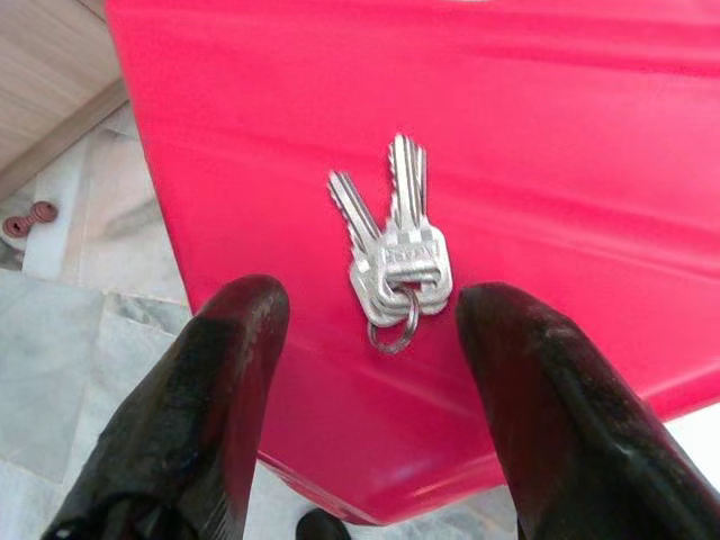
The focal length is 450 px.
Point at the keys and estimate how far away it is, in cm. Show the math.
Pixel: (389, 264)
Edge pixels: (353, 251), (440, 231)
Size in pixels = √((440 - 353)² + (251 - 231)²) = 89 px
Real size ≈ 2.4 cm
Distance = focal length × real size / size in pixels = 450 × 2.4 / 89 = 12.1 cm
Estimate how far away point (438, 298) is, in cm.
11.4
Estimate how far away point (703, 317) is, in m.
0.099
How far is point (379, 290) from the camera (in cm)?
11.6
